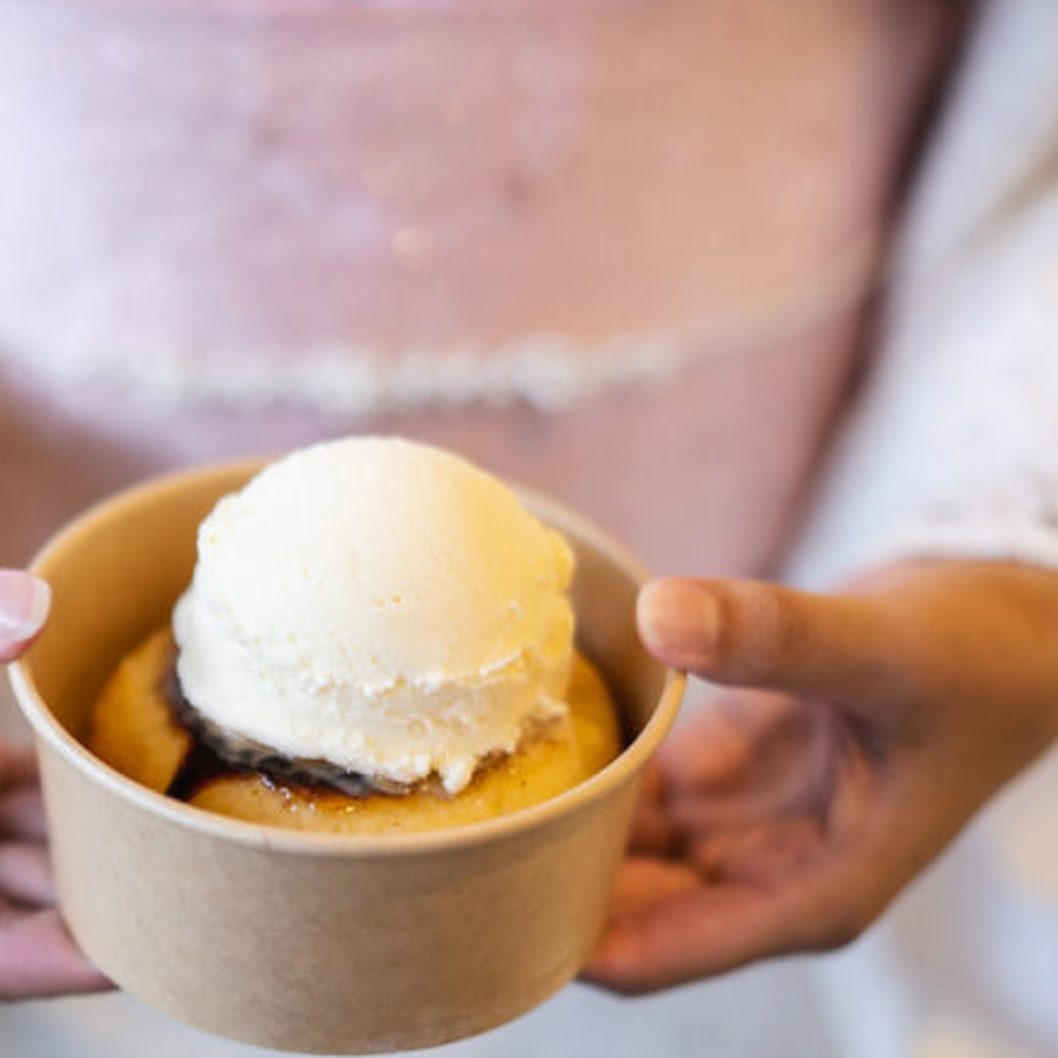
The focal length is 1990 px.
Query: Can you tell how far the paper cup rim at (340, 840) is from the camera? Tell me briefly.
Result: About 31.1 centimeters.
Query: Estimate the actual length of the paper cup rim at (340, 840). Answer in a sentence.
Result: It comes to about 10.6 centimeters.
Query: How wide must the gripper open to fit around the scoop of vanilla ice cream at (377, 612)? Tell me briefly.
Result: 6.7 centimeters, roughly.
